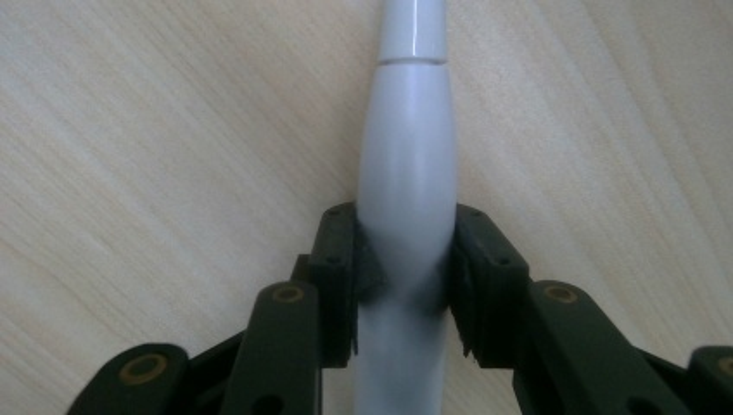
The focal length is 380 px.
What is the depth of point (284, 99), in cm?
10.3
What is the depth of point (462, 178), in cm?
12.0
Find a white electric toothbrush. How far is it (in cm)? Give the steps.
Position in the image: (407, 173)
Opposite edges: (356, 205), (455, 210)
Size in pixels = √((455 − 356)² + (210 − 205)²) = 99 px
Physical size ≈ 2.3 cm
Depth = focal length × physical size / size in pixels = 380 × 2.3 / 99 = 8.8 cm
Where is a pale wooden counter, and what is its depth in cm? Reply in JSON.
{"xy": [130, 130], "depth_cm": 10.5}
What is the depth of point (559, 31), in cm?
10.5
